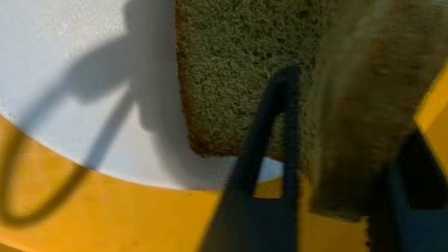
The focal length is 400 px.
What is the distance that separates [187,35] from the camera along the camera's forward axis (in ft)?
0.477

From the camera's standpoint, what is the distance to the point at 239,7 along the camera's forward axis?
0.137 m

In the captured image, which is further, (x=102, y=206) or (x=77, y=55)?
(x=102, y=206)

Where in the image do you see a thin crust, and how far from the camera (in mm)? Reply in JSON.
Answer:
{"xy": [251, 3], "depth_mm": 136}

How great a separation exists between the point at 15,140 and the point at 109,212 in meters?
0.052

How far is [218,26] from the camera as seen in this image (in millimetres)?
141

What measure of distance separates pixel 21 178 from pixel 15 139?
0.018m

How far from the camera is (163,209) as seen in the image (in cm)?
20.7

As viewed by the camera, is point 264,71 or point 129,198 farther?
point 129,198

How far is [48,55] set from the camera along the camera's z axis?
0.159 m

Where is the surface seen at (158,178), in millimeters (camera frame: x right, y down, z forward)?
(-27, 22, 179)

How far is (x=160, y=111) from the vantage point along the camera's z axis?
0.575 feet

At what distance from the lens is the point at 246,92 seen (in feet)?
0.481

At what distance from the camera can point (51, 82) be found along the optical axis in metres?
0.162

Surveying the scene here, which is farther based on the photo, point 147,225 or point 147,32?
point 147,225

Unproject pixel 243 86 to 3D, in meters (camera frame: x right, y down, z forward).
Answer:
(0.007, -0.015, 0.146)

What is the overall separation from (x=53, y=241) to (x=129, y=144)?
0.217 feet

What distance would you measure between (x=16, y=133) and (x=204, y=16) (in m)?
0.096
